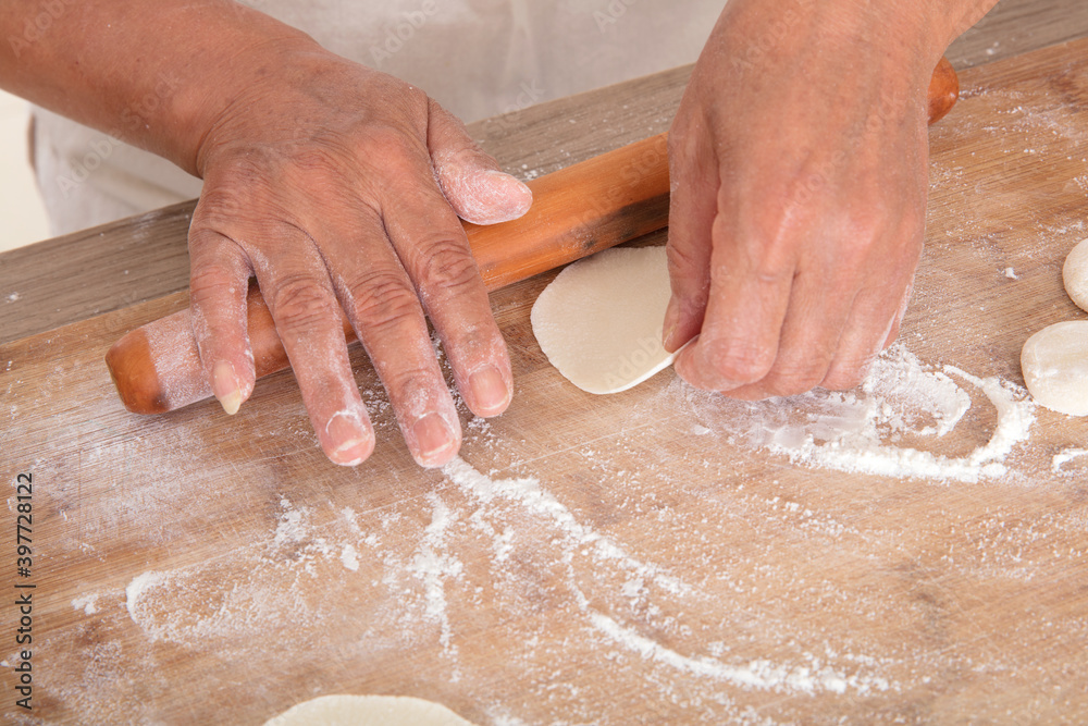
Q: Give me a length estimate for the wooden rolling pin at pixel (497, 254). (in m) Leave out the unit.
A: 0.340
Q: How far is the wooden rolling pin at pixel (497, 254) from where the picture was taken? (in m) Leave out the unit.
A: 0.395
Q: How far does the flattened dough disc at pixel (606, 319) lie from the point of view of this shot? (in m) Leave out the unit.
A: 0.400
